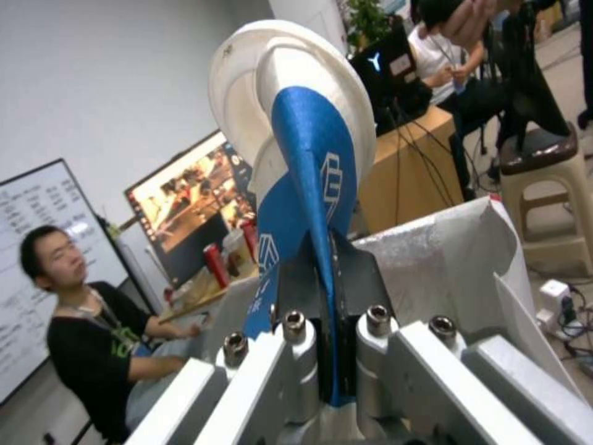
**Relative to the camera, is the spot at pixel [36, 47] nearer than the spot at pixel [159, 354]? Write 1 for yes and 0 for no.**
0

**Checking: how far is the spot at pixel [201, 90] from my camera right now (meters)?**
4.05 m

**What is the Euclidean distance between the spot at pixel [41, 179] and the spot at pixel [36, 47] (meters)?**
0.92 m

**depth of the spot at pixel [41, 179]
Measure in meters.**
2.11 m

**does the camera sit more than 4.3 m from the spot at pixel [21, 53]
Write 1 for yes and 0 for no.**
0

